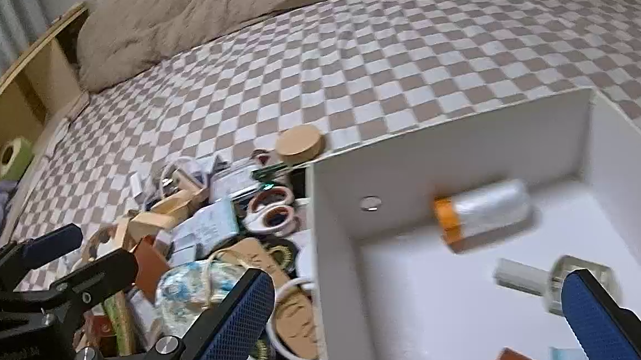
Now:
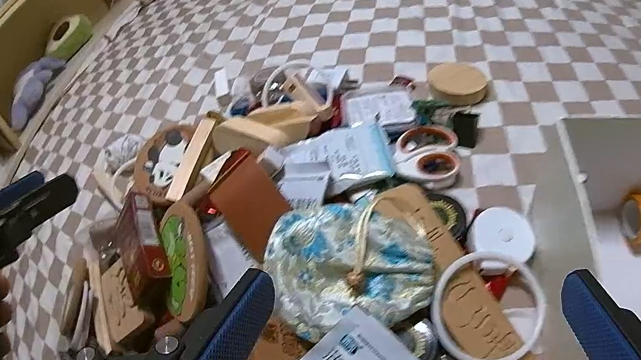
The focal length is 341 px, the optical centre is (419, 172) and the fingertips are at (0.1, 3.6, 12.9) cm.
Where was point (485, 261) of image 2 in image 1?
[306, 284]
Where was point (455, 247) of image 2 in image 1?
[286, 278]
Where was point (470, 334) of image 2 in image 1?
[301, 342]
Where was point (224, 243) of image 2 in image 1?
[142, 304]
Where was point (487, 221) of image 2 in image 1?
[308, 254]
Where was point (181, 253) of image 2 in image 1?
[117, 316]
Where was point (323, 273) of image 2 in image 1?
[189, 309]
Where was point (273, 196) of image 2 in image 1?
[161, 265]
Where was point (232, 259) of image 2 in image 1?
[148, 314]
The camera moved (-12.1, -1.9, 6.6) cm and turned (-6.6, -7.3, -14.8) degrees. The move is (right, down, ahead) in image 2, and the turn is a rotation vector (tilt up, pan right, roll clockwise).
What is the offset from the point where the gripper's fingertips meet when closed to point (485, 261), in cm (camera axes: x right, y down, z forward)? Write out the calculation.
Match in image 1: (306, 284)
Lens distortion: too large to triangulate
Depth by eye ≈ 21.8 cm
Right of the camera ≈ 4.4 cm
Down from the camera ≈ 5.9 cm
From the fingertips = (right, down, depth) − fingertips = (4.4, 5.9, 21.8) − (0.1, 3.6, 12.9) = (4.3, 2.3, 8.9) cm
If I closed now, would that point be between the fingertips? no
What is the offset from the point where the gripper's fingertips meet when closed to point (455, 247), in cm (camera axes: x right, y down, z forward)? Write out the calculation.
Match in image 1: (286, 278)
Lens distortion: too large to triangulate
Depth by eye ≈ 22.5 cm
Right of the camera ≈ 2.5 cm
Down from the camera ≈ 5.1 cm
From the fingertips = (right, down, depth) − fingertips = (2.5, 5.1, 22.5) − (0.1, 3.6, 12.9) = (2.4, 1.5, 9.6) cm
If I closed now, would that point be between the fingertips? no
